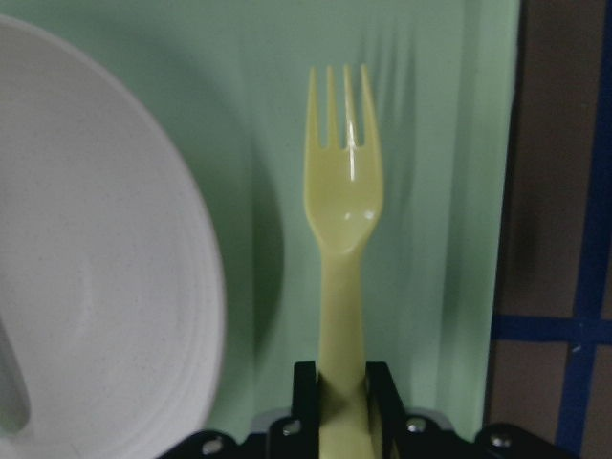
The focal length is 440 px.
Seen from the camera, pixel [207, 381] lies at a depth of 0.161m.
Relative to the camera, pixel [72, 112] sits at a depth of 0.166m.
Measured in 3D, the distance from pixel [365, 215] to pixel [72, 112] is 0.116m.
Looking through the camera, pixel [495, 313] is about 0.167m away.
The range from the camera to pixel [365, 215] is 0.157m.
